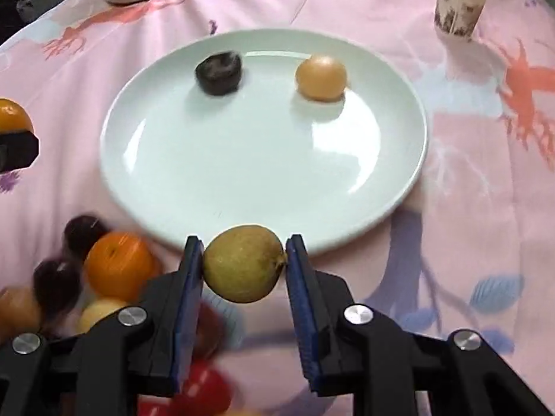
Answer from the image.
1. is the tan oval fruit seen at (243, 261) closer to the camera than the white plate seen at (190, 162) or farther? one word please
Closer.
2. Quick check: is the tan oval fruit seen at (243, 261) more than 0.5 inches wide? Reply YES or NO.
YES.
3. Toward the tan oval fruit seen at (243, 261) in the image: is the white plate seen at (190, 162) moved up or down?
Down.
